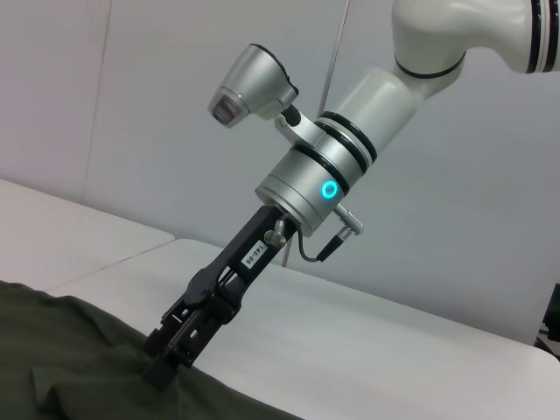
1. Could you estimate how far pixel <103, 54> is from the camera?
A: 88 cm
B: 410 cm
C: 189 cm
A
2. What's the distance to the shirt near <70, 367> from the camera position?
A: 44 cm
B: 64 cm
C: 134 cm
D: 93 cm
A
3. How far into the scene is pixel <19, 216>, counting from the camera?
A: 116 cm
B: 80 cm
C: 169 cm
B
4. Find the distance between pixel <64, 165> and the camera.
A: 159 cm
B: 93 cm
B
5. Which one is closer to the lens, pixel <546, 276> or pixel <499, 375>, in this image?
A: pixel <546, 276>
B: pixel <499, 375>
B
6. Give me the range from the camera to pixel <367, 316>.
A: 71 cm
B: 143 cm
C: 35 cm
A
7. What is the distance between the shirt near <70, 367> and pixel <103, 54>, measured point to point?
A: 112 cm
B: 59 cm
B
8. What's the depth of pixel <402, 224> in this frame?
A: 127 cm
B: 78 cm
B
